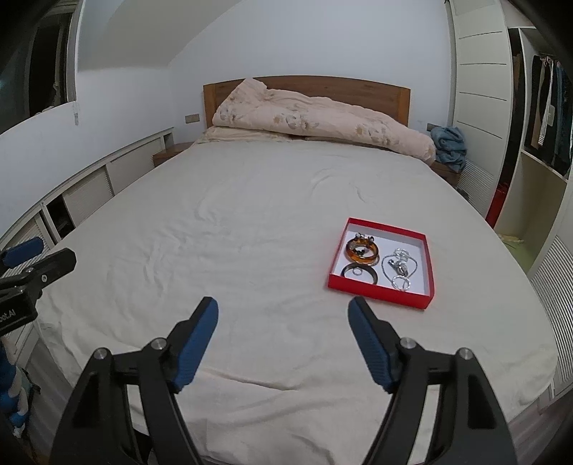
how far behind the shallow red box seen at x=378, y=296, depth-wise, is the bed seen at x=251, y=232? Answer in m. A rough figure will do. about 0.18 m
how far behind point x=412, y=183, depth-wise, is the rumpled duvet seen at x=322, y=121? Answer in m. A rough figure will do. about 0.45 m
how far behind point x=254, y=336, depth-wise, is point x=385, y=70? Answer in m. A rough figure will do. about 0.93 m
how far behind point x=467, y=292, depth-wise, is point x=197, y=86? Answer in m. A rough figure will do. about 1.22 m
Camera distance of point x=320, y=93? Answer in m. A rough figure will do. about 1.48 m
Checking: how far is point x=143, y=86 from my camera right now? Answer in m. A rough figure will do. about 1.25 m
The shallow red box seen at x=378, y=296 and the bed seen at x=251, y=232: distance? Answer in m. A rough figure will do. about 0.33 m
